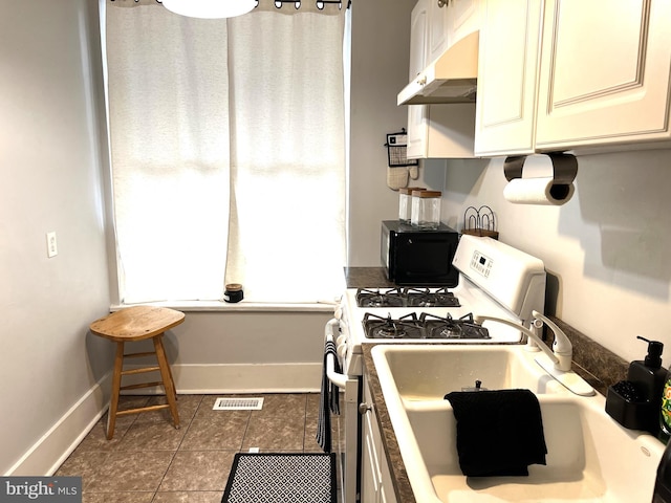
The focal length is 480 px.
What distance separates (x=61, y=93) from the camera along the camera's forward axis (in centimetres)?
244

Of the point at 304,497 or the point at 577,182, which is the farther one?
the point at 304,497

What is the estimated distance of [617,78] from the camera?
2.48 ft

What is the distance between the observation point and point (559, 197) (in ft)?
3.79

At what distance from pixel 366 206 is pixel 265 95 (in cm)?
91

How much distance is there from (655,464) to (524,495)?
0.88 ft

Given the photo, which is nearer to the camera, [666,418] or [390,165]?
[666,418]

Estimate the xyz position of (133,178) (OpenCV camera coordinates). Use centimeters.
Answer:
(-124, -45, 293)

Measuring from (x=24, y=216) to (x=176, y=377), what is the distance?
1.43m

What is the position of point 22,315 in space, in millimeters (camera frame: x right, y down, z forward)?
(-1383, 285, 2115)

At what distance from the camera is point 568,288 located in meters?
1.45

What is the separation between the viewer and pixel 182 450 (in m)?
2.53

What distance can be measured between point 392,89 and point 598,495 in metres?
2.43

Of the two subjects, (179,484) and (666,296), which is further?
(179,484)

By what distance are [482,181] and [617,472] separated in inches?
56.7

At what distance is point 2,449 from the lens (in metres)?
1.99

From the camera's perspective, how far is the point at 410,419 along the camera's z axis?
3.74ft

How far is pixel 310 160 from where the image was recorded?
118 inches

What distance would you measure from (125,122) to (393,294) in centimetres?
194

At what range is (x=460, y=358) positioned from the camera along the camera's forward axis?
1.51 metres

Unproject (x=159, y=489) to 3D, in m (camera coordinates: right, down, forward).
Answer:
(-0.81, 1.11, 2.22)

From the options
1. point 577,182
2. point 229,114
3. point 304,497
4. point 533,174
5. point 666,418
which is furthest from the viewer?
point 229,114

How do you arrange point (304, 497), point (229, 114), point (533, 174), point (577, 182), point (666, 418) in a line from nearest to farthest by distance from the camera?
point (666, 418) → point (577, 182) → point (533, 174) → point (304, 497) → point (229, 114)
